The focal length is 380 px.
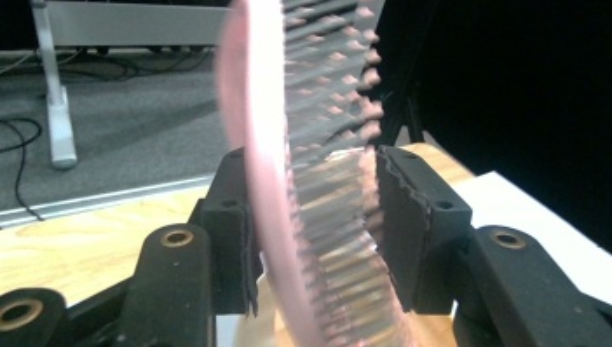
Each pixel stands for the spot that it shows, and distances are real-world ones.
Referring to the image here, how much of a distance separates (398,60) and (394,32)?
9.5 cm

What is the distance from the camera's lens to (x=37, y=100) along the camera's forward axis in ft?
4.550

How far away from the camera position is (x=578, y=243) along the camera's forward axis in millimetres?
397

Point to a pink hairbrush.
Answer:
(311, 192)

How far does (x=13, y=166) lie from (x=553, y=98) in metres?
1.633

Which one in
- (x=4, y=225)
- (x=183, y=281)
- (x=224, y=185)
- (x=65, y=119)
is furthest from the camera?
(x=65, y=119)

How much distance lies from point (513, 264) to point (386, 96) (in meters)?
1.418

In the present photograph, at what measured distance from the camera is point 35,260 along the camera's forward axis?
0.259 meters

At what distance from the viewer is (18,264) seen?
0.254 metres

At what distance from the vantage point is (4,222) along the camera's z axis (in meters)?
0.966

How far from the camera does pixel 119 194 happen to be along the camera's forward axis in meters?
1.134

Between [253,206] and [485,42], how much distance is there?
135.8 cm

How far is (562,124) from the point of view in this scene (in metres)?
1.108

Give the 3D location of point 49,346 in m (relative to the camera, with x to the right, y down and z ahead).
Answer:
(-0.034, 0.023, 0.049)

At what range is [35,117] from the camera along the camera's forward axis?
1.311 m

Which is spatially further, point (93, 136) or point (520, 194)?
point (93, 136)

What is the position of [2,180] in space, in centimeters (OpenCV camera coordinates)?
(-90.7, 2.1, 106.6)

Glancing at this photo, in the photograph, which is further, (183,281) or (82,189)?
(82,189)
